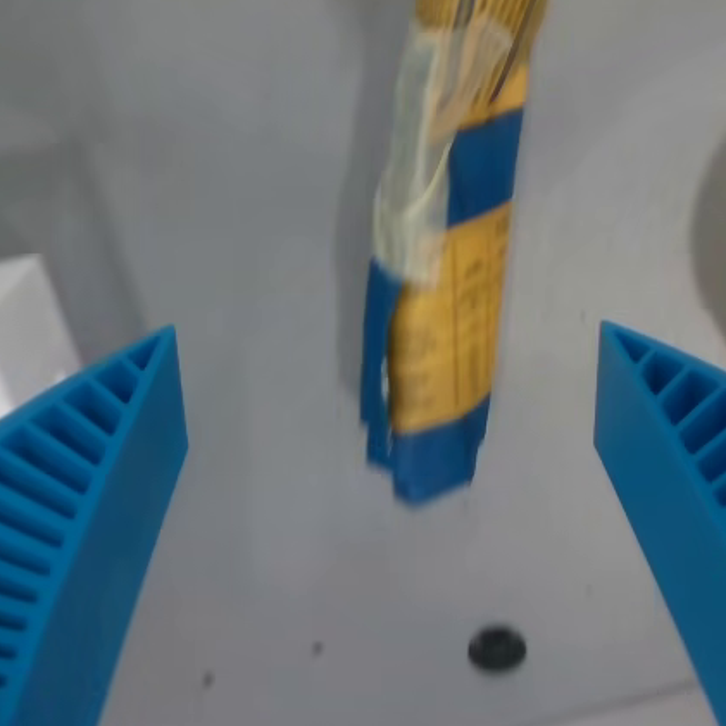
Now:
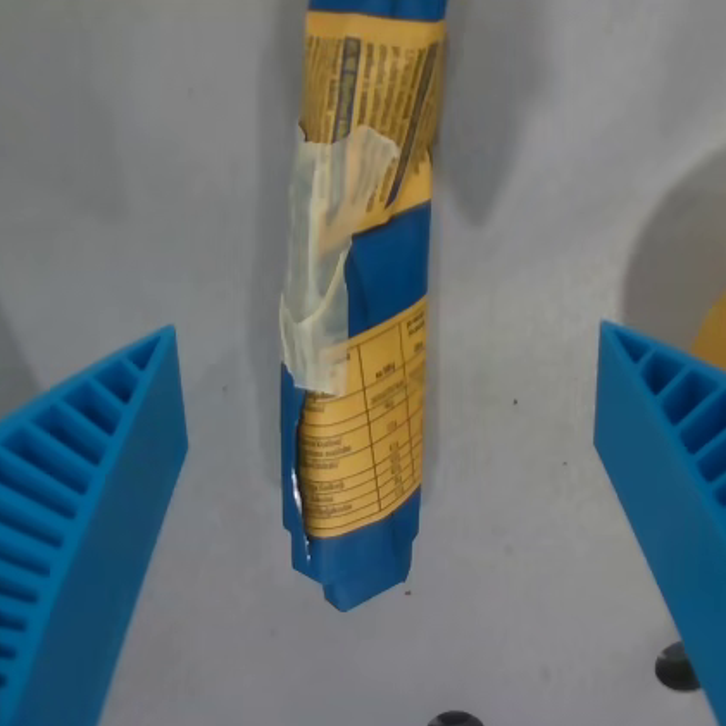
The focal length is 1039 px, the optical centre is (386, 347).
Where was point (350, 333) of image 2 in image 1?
[448, 225]
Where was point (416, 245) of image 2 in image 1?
[509, 146]
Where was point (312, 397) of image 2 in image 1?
[408, 288]
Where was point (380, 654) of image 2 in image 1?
[431, 562]
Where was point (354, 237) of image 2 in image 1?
[457, 130]
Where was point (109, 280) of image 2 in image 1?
[203, 174]
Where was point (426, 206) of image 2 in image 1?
[520, 109]
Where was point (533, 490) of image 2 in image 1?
[592, 404]
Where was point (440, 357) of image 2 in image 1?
[515, 267]
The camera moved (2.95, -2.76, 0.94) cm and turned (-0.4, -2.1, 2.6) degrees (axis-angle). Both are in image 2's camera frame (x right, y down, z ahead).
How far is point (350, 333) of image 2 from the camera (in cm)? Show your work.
Same point in image 1: (448, 225)
Lens distortion: small
Corrected for the turn = (448, 225) rotated by (0.4, 2.1, -2.6) degrees = (481, 214)
Shift in x = 481 - 350 = 131 px
Pixels from centre = 481 - 386 = 95 px
Depth = (focal length · move right - pixels from centre · move ahead) / shift = (1039 · 2.95 - 95 · 0.94) / 131 = (3065.05 - 89.3) / 131 = 2975.75 / 131 = 22.7 cm
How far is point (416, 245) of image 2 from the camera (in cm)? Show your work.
Same point in image 1: (509, 146)
Lens distortion: small
Corrected for the turn = (509, 146) rotated by (0.4, 2.1, -2.6) degrees = (538, 131)
Shift in x = 538 - 416 = 122 px
Pixels from centre = 538 - 386 = 152 px
Depth = (focal length · move right - pixels from centre · move ahead) / shift = (1039 · 2.95 - 152 · 0.94) / 122 = (3065.05 - 142.88) / 122 = 2922.17 / 122 = 24.0 cm
